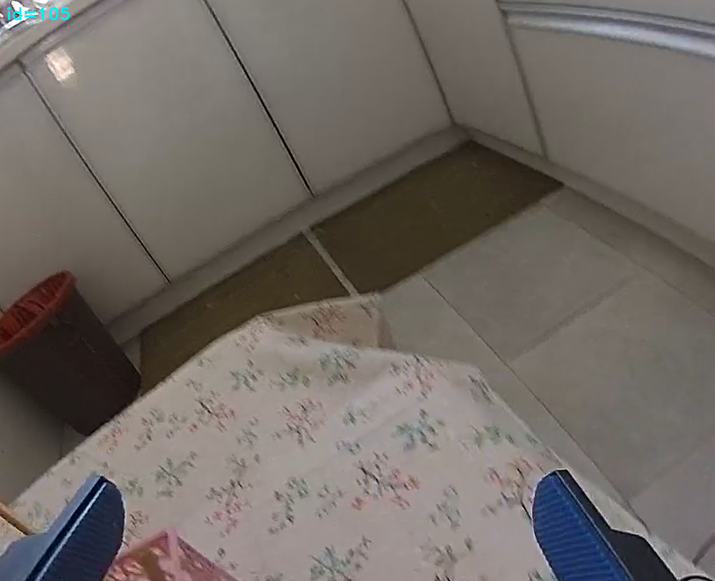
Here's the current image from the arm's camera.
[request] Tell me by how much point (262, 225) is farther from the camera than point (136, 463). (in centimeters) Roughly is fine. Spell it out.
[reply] Seventy-seven centimetres
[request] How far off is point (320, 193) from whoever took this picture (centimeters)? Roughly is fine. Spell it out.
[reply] One hundred twenty-nine centimetres
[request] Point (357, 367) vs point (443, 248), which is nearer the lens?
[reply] Point (357, 367)
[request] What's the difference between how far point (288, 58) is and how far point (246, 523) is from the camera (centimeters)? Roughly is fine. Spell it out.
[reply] Seventy centimetres
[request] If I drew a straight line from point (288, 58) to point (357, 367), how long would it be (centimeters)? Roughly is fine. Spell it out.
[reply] Eighty-five centimetres
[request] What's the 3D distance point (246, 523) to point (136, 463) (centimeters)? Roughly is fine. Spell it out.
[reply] Seventeen centimetres
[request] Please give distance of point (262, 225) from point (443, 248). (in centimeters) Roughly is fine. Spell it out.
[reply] Forty-six centimetres
